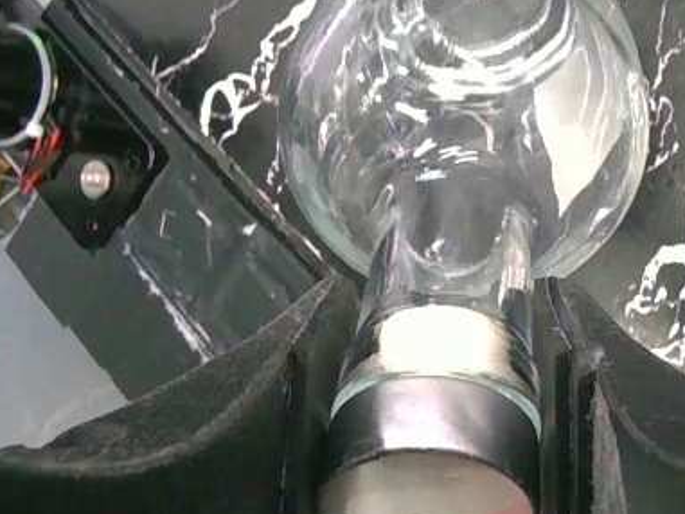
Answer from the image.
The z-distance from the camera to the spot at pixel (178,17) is 40.5cm.
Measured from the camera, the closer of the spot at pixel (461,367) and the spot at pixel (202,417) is the spot at pixel (202,417).
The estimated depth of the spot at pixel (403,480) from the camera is 10.4cm.
